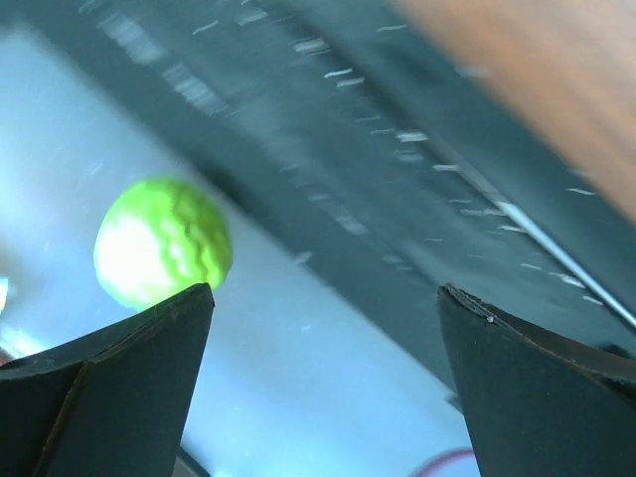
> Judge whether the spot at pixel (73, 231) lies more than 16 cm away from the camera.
yes
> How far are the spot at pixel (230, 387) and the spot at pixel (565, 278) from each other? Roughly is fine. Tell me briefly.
It's about 30 cm.
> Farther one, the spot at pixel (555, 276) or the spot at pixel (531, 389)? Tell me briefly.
The spot at pixel (555, 276).
